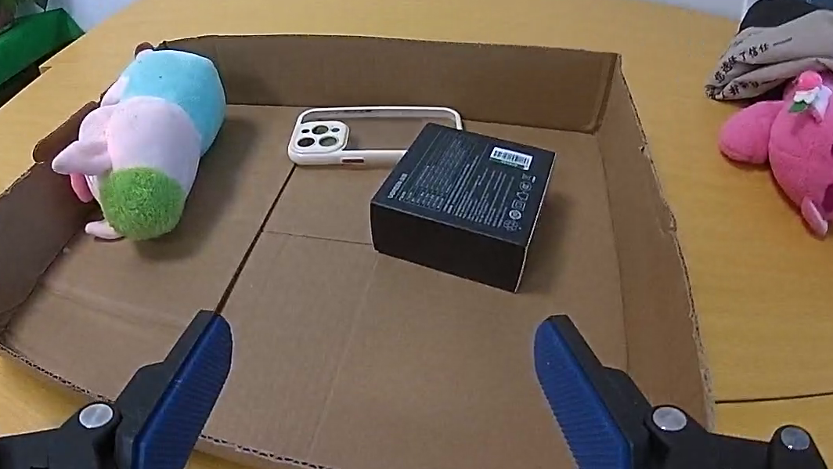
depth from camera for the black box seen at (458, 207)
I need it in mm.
287 millimeters
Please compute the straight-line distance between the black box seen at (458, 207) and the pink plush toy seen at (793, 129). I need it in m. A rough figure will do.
0.32 meters
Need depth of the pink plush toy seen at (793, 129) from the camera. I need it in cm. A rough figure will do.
31 centimeters
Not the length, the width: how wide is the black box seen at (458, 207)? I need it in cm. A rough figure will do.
10 centimeters
